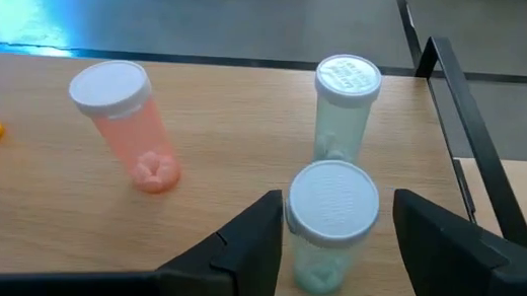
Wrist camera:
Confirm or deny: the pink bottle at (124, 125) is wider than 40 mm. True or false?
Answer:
False
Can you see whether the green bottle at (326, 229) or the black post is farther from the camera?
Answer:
The black post
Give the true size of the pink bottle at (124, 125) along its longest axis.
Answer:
64 mm
